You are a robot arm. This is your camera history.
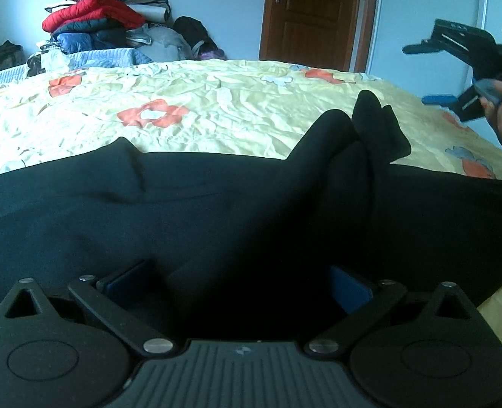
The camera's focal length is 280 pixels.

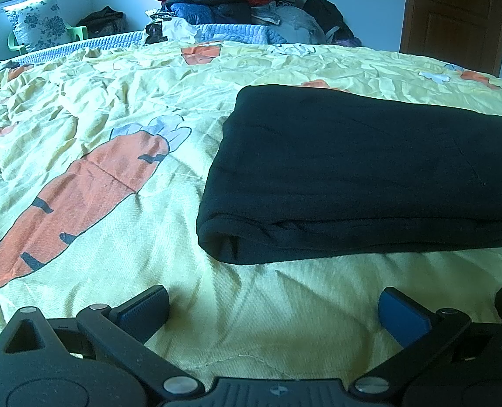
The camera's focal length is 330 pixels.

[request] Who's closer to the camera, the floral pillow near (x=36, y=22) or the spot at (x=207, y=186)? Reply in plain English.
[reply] It's the spot at (x=207, y=186).
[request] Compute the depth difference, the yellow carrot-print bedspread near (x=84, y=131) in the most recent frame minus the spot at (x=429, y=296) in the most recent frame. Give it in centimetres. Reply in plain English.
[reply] The yellow carrot-print bedspread near (x=84, y=131) in the most recent frame is 16cm farther back.
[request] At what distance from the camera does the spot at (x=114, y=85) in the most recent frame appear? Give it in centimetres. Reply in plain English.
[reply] Estimated at 41cm.
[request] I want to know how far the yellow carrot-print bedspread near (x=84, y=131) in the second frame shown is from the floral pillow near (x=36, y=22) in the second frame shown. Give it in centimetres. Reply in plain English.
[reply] Around 202cm, point to point.
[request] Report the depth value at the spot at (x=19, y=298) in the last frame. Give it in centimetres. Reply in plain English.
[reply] Approximately 14cm.
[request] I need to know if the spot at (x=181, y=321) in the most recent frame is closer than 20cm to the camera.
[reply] Yep
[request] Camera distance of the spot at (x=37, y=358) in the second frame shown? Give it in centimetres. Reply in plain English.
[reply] About 6cm from the camera.
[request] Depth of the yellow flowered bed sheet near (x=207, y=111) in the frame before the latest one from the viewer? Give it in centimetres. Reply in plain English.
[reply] Around 34cm.
